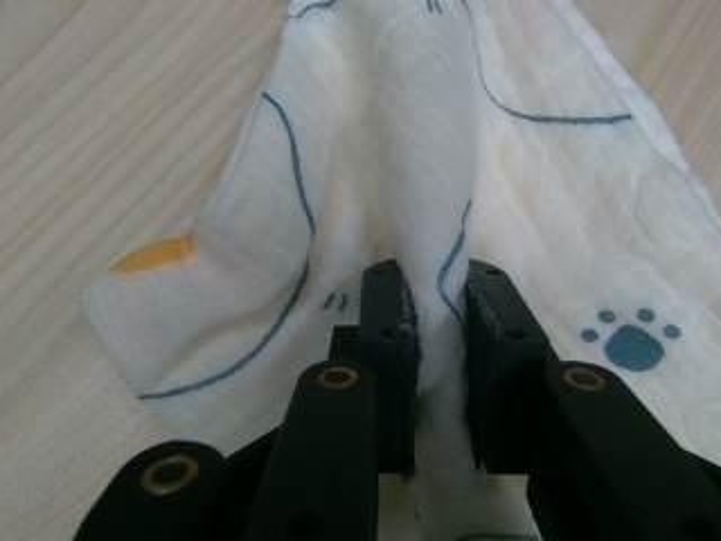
Q1. So how far away from us is the surface at (411, 442) in this picture in meters? Answer in a sentence.
A1. The z-distance from the camera to the surface at (411, 442) is 0.078 m.

Q2. Is it the cloth near (539, 179) or the surface at (361, 418) that's closer to the camera? Answer in a sentence.
A2. Weighing the cloth near (539, 179) against the surface at (361, 418) for camera distance, the nearer is the surface at (361, 418).

Q3. How much extra depth does the surface at (325, 77) have over the surface at (366, 391) in meters? Answer in a sentence.
A3. Compared with the surface at (366, 391), the surface at (325, 77) is farther from the lens by 0.029 m.

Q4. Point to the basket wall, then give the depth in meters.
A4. This photo doesn't show any basket wall.

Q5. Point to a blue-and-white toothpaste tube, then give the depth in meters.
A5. No blue-and-white toothpaste tube in view, so I can't say.

